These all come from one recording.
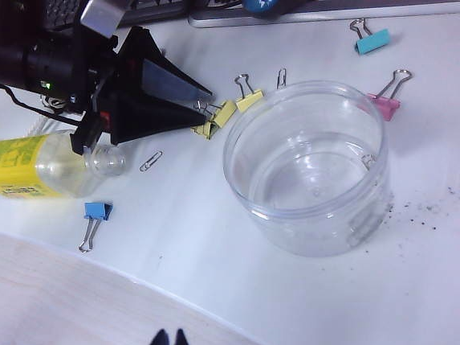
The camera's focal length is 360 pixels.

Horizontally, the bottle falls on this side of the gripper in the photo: left
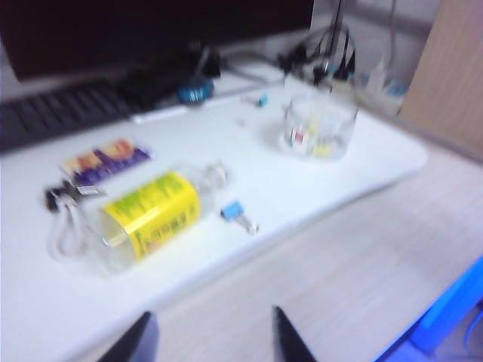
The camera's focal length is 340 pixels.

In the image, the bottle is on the left.
